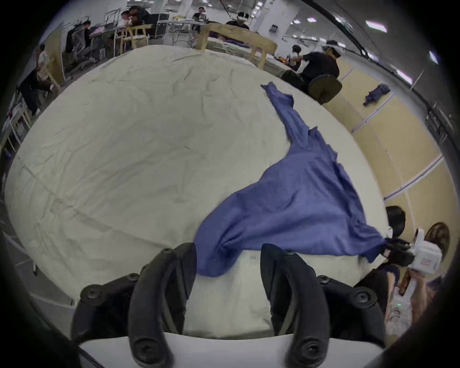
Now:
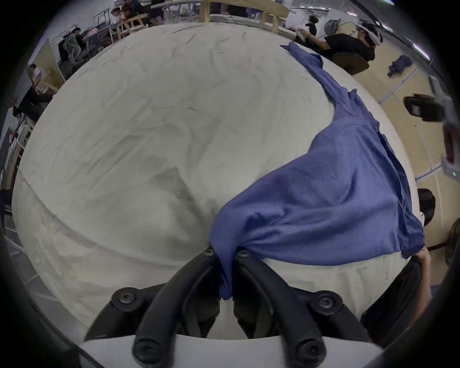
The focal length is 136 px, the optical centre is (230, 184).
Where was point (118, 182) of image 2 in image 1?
[133, 190]
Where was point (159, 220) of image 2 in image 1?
[162, 216]
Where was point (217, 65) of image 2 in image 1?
[204, 109]
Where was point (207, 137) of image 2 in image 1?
[194, 168]
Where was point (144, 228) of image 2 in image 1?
[151, 221]
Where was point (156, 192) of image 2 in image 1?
[160, 199]
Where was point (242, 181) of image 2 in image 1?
[213, 197]
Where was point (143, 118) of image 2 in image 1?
[150, 148]
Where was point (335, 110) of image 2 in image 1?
[291, 147]
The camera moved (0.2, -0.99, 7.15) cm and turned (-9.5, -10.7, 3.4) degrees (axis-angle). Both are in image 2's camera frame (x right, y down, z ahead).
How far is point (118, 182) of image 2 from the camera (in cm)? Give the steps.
In image 1: (133, 190)
Lens distortion: too large to triangulate
Estimated depth ≈ 9.0 cm
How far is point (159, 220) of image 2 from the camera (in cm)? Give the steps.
In image 1: (162, 216)
Lens distortion: too large to triangulate
Estimated depth ≈ 8.8 cm
